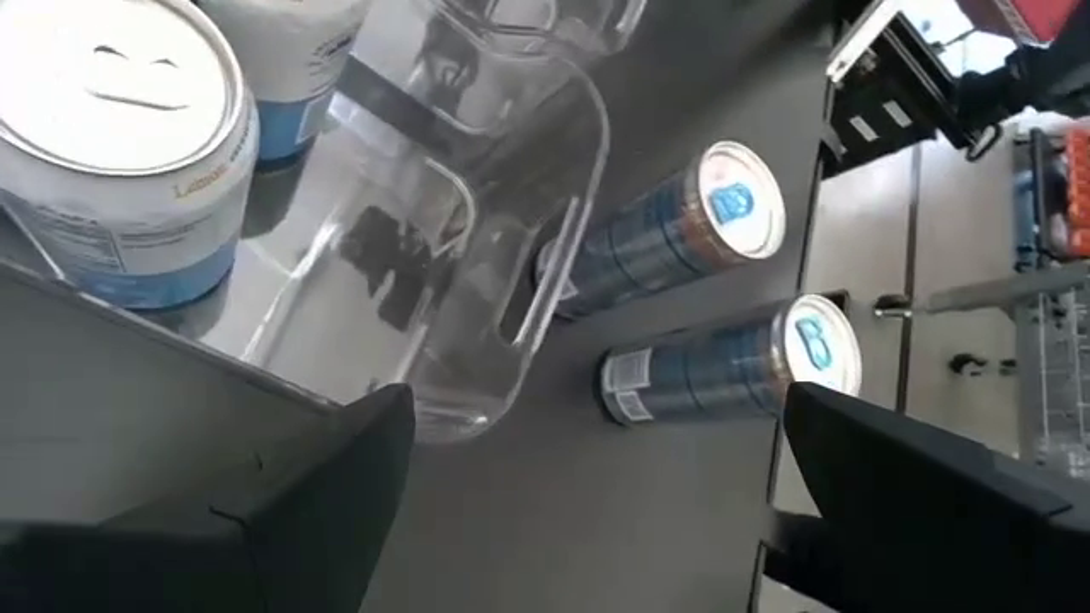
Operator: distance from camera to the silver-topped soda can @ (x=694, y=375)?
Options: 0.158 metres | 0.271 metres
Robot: 0.271 metres
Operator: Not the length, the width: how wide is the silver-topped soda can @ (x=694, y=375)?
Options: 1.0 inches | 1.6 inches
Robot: 1.6 inches
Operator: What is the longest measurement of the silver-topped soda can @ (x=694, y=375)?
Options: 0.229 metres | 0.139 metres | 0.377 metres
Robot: 0.139 metres
